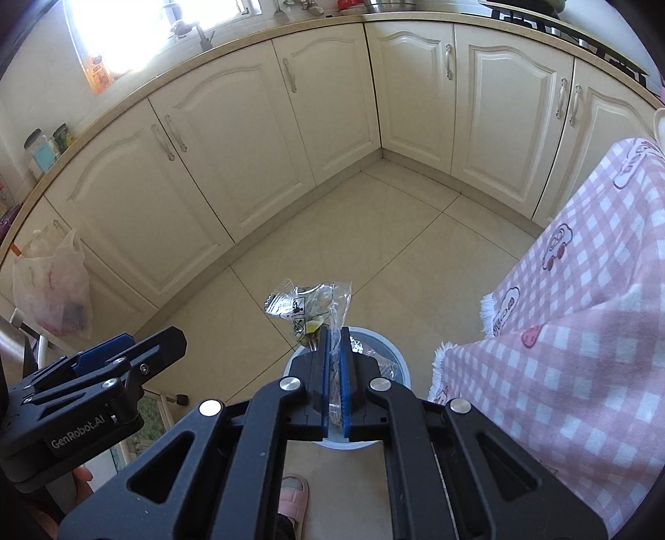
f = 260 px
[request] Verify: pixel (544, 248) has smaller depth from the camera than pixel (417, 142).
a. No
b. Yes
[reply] b.
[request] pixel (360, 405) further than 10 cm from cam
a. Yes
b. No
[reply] b.
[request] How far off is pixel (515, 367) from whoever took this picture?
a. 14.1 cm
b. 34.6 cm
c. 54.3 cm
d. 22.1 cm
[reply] a.
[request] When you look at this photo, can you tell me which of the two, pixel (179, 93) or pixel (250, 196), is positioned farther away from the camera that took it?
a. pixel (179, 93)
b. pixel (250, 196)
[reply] b.
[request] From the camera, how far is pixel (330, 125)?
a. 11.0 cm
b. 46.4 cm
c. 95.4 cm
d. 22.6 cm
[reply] c.
